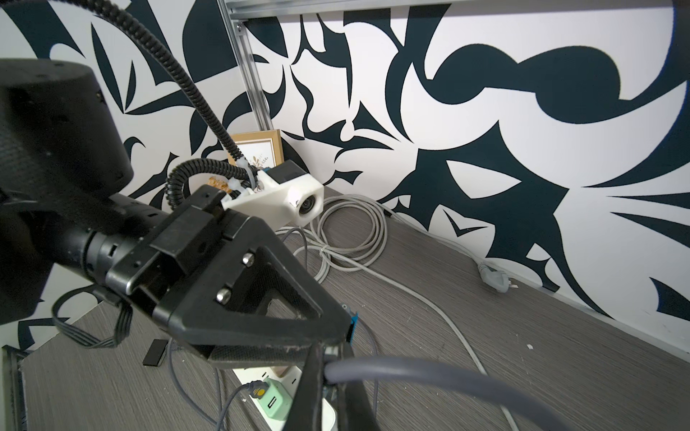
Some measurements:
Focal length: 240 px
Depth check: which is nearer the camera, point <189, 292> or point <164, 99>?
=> Point <189, 292>.
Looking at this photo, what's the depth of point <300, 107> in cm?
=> 62.1 cm.
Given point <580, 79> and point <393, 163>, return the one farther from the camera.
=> Point <393, 163>.
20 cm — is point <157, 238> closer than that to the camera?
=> Yes.
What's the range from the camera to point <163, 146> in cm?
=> 57.8 cm.
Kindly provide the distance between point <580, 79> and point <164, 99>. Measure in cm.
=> 72.6 cm.
